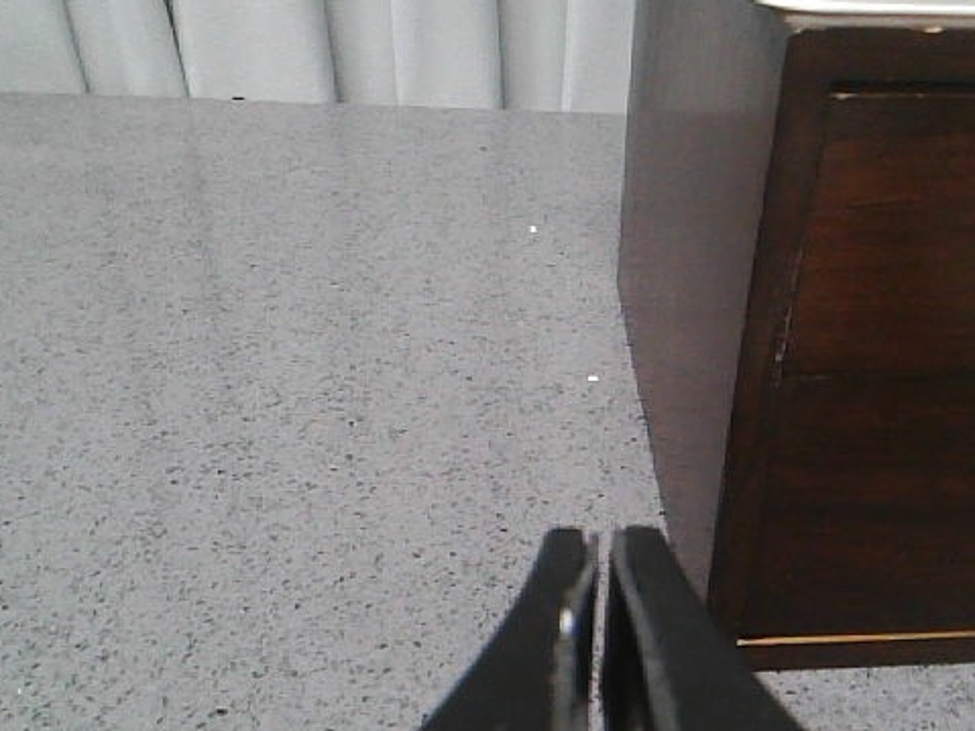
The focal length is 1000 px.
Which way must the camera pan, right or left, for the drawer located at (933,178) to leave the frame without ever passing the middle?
left
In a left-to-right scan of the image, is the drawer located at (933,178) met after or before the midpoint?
after
